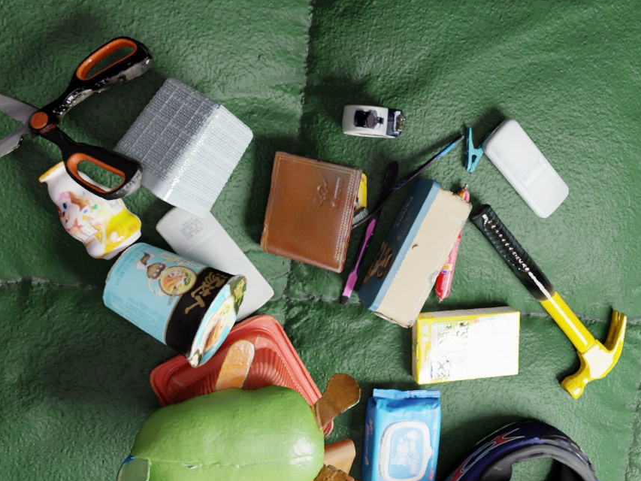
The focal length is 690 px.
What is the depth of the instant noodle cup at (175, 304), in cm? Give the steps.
Edges: (105, 280), (234, 324)
Actual size: about 14.6 cm
Size in the image = sqrt((234 - 105)^2 + (324 - 280)^2) = 136 px
Depth = focal length * actual size / size in the image = 690 * 14.6 / 136 = 74.1 cm
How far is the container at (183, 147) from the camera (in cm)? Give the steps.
Edges: (134, 121), (229, 178)
Actual size: about 11.7 cm
Size in the image = sqrt((229 - 134)^2 + (178 - 121)^2) = 111 px
Depth = focal length * actual size / size in the image = 690 * 11.7 / 111 = 72.7 cm
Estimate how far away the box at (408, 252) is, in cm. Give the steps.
Edges: (445, 189), (380, 317)
Actual size: about 17.2 cm
Size in the image = sqrt((445 - 380)^2 + (317 - 189)^2) = 144 px
Depth = focal length * actual size / size in the image = 690 * 17.2 / 144 = 82.4 cm
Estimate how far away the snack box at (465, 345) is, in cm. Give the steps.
Edges: (412, 349), (519, 340)
Actual size: about 13.9 cm
Size in the image = sqrt((519 - 412)^2 + (349 - 340)^2) = 107 px
Depth = focal length * actual size / size in the image = 690 * 13.9 / 107 = 89.6 cm
